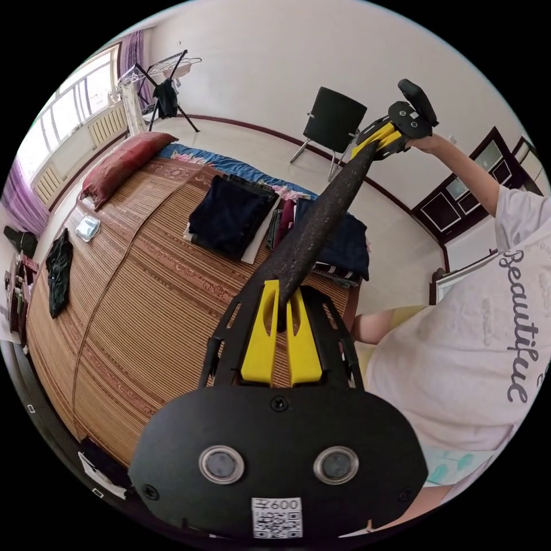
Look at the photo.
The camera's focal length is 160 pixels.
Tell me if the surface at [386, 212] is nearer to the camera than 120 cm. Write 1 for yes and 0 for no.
0
